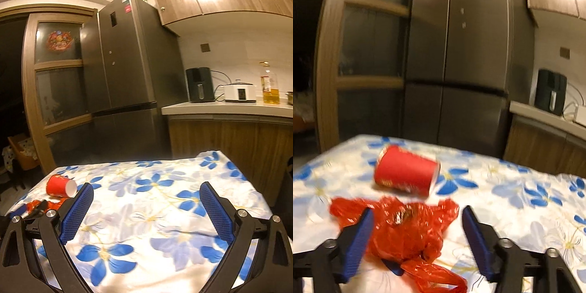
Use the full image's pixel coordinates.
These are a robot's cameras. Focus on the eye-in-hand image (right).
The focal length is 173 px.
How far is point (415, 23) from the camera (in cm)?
86.8
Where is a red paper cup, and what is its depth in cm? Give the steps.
Position in the image: (406, 171)
Opposite edges: (377, 161), (434, 184)
Size in the image = √((434 - 377)² + (184 - 161)²) = 61 px
Actual size ≈ 8.9 cm
Distance = focal length × actual size / size in the image = 173 × 8.9 / 61 = 25.2 cm
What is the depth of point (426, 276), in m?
0.12
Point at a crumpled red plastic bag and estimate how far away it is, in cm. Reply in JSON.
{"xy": [403, 236], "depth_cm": 13.0}
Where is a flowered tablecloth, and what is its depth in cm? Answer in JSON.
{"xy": [547, 219], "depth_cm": 22.0}
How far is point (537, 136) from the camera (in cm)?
71.8
